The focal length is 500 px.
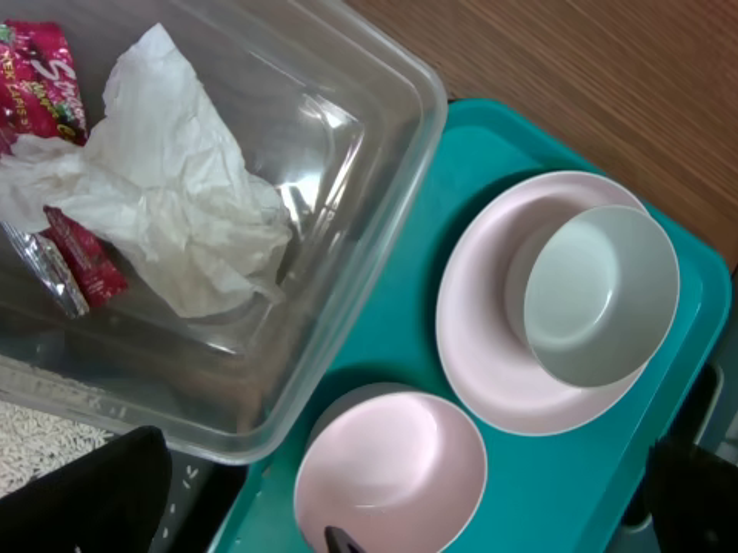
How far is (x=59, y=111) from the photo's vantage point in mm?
249

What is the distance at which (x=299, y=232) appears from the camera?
0.304m

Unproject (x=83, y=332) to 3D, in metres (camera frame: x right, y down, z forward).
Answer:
(-0.154, 0.030, 0.283)

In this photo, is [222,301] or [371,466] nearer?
[222,301]

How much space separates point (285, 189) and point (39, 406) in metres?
0.161

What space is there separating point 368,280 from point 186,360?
0.470ft

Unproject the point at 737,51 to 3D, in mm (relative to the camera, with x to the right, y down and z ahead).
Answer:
(283, -174, 358)

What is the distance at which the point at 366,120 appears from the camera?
0.299 m

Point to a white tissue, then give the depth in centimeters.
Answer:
[165, 185], 25.3 centimeters

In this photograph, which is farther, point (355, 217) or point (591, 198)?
point (591, 198)

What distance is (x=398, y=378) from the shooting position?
0.337 metres

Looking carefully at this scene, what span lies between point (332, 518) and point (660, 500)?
0.872 feet

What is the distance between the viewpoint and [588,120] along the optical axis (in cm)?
33.9

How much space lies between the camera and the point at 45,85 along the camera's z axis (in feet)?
0.804

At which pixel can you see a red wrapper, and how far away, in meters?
[9, 77], 0.238 meters

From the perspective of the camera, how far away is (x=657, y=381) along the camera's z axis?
0.394 metres

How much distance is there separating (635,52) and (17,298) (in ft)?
1.360

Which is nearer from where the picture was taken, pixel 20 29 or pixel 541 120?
pixel 20 29

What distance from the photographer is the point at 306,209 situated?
303 mm
